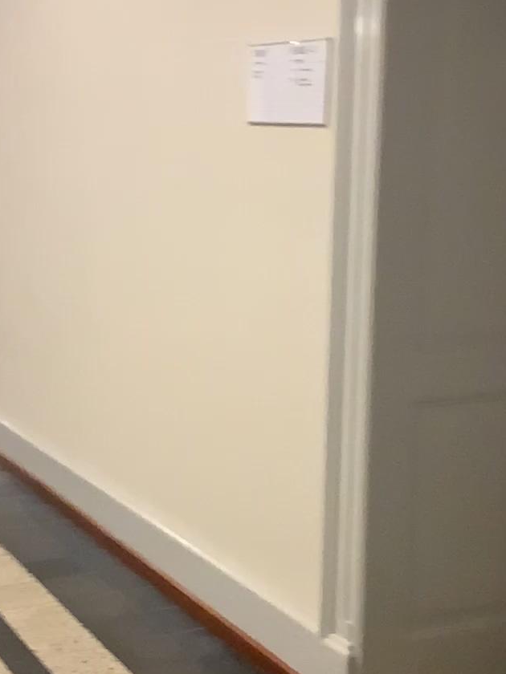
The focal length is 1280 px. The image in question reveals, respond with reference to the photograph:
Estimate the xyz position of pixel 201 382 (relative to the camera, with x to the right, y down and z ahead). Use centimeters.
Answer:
(-15, 14, 386)

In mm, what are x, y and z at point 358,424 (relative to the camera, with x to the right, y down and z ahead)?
(257, 213, 3123)

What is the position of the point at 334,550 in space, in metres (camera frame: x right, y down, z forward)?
(0.20, 0.53, 3.19)

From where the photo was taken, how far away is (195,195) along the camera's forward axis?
385 cm

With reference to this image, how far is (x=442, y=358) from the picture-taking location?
10.6ft

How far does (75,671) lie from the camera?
3.55 metres

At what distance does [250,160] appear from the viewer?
355 cm

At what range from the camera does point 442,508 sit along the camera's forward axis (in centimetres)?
331

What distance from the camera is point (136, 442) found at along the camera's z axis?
14.1ft

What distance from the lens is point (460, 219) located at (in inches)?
125

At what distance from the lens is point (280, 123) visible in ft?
11.1

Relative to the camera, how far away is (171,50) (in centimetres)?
398
